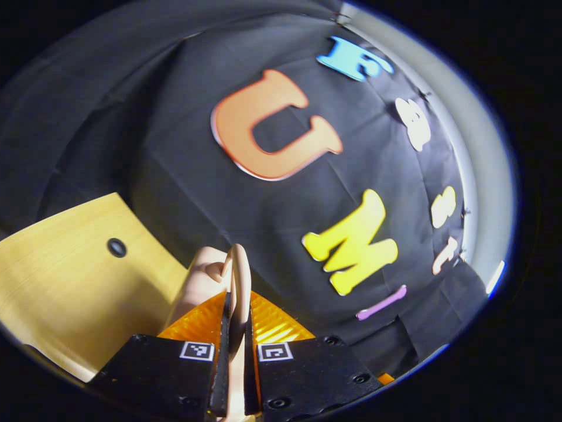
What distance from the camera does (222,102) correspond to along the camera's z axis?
1.109ft

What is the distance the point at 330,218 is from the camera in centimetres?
49.2

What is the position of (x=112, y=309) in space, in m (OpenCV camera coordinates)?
(-0.256, 0.185, 0.160)

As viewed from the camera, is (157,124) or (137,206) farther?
(137,206)

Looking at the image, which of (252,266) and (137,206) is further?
(252,266)

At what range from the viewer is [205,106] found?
331 millimetres

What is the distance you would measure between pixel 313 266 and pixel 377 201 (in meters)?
0.295

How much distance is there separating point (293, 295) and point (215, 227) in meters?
0.358

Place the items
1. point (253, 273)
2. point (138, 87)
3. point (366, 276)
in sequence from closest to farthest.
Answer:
point (138, 87)
point (253, 273)
point (366, 276)

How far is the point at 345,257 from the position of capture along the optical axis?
1.779 feet

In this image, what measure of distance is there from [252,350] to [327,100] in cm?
53.0

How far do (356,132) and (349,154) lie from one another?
79mm

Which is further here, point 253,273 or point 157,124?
point 253,273

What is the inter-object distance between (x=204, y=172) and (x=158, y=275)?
0.299 meters

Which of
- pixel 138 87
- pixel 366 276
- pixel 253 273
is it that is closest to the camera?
pixel 138 87

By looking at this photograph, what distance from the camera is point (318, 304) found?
23.46 inches

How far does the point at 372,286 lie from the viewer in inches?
25.13

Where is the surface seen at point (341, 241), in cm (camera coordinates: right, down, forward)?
(18.1, 9.8, 52.2)

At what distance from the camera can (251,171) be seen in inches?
16.10

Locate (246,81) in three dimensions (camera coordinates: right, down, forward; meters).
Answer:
(-0.059, -0.345, 0.332)

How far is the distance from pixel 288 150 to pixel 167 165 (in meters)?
0.284

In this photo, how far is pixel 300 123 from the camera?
0.398 m

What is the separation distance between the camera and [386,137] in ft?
1.516
